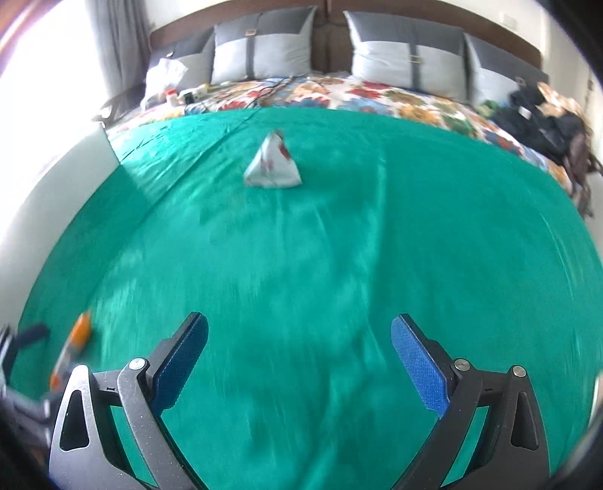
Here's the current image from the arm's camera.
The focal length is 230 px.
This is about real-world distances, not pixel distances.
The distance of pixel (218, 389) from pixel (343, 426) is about 77 mm.
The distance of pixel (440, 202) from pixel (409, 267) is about 95 mm.
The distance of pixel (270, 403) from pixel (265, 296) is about 71 mm.
